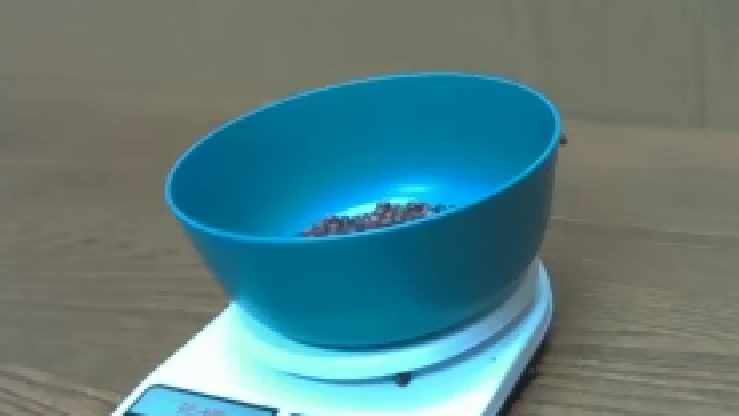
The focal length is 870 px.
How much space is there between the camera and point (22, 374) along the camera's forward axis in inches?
18.51

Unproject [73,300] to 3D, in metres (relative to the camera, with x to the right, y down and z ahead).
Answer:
(-0.165, 0.054, 0.532)

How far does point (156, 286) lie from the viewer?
53.0 cm

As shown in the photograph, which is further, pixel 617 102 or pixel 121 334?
pixel 617 102

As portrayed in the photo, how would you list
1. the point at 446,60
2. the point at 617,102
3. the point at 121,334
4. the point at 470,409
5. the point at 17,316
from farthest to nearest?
the point at 446,60 > the point at 617,102 > the point at 17,316 > the point at 121,334 > the point at 470,409

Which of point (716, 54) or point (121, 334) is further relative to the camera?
point (716, 54)

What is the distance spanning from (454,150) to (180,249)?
0.677 feet

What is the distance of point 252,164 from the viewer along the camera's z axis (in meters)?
0.441

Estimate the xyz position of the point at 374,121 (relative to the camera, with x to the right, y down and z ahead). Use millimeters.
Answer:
(5, -44, 460)

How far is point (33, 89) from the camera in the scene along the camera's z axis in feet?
3.186

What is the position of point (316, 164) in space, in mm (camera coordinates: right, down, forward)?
(-25, -22, 460)

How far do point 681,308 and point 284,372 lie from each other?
192 mm

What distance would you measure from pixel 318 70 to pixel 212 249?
454 mm

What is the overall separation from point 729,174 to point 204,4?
0.497 m

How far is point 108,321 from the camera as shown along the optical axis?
19.75 inches

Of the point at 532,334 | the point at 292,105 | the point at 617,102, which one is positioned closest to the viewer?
the point at 532,334

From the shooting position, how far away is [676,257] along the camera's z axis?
17.70 inches

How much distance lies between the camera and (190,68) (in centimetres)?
86.4

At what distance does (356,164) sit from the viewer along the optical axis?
1.523 ft

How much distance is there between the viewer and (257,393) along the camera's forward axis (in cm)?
37.7

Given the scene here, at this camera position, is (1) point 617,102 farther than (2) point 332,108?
Yes

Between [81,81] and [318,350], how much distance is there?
0.684 m

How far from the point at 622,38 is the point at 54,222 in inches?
16.27
